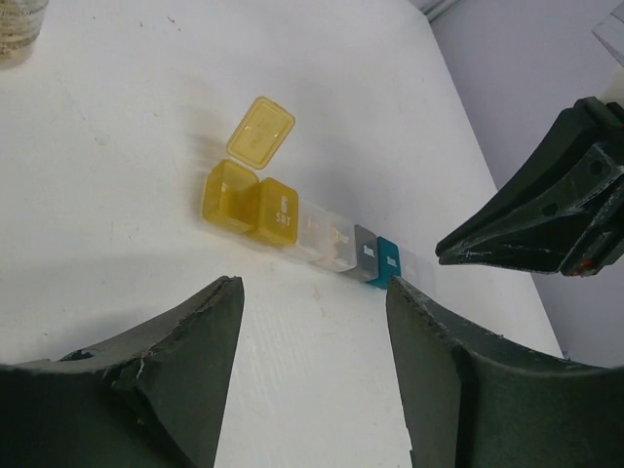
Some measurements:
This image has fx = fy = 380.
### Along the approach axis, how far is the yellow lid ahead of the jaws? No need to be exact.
Approximately 118 mm.

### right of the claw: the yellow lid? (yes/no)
No

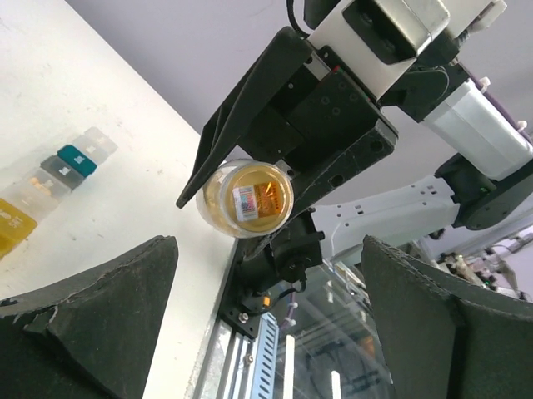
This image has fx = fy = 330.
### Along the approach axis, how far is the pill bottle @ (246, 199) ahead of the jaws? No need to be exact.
Approximately 31 mm.

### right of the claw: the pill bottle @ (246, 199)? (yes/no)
No

